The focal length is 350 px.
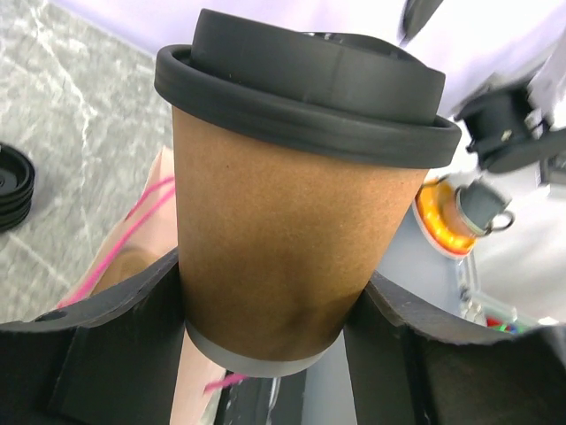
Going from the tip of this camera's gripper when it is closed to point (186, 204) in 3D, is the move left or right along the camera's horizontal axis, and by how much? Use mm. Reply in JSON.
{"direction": "left", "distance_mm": 19}

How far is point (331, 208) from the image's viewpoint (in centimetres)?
7.7

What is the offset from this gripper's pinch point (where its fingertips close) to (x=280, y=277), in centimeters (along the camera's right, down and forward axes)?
(0.6, -0.2, -6.0)

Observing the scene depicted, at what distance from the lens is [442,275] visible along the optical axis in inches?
31.39

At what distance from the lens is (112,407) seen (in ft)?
0.25

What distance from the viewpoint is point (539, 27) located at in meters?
0.55

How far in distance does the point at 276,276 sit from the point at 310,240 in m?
0.01

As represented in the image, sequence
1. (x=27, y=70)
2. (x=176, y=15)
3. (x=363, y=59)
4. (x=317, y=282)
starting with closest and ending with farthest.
(x=363, y=59)
(x=317, y=282)
(x=27, y=70)
(x=176, y=15)

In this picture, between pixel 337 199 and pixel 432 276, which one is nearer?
pixel 337 199

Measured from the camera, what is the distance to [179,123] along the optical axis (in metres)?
0.08

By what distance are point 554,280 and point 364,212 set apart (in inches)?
53.20

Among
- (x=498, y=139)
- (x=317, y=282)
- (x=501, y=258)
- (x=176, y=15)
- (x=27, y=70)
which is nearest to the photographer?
(x=317, y=282)

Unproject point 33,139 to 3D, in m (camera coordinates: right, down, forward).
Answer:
(-0.356, -0.108, 0.489)

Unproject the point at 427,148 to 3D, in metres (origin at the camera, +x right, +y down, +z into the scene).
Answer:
(0.030, -0.014, 0.072)

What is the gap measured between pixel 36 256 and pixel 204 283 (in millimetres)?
438

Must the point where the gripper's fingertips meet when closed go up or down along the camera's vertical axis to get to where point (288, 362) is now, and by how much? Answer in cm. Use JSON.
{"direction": "down", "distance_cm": 3.1}

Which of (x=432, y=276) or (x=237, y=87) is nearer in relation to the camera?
(x=237, y=87)

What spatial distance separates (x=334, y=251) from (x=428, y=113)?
3.8cm

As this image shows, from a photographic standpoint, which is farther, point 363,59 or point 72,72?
point 72,72

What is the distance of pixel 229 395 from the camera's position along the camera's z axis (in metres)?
0.47

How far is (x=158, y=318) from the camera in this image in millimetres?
102

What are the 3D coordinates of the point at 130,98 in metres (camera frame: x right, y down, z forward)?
(-0.263, -0.201, 0.598)

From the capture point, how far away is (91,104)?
556mm

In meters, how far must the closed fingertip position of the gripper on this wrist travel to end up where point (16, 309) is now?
0.40

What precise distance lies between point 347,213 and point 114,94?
2.051ft

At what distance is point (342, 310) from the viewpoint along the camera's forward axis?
10.6 cm

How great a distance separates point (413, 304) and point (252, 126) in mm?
59
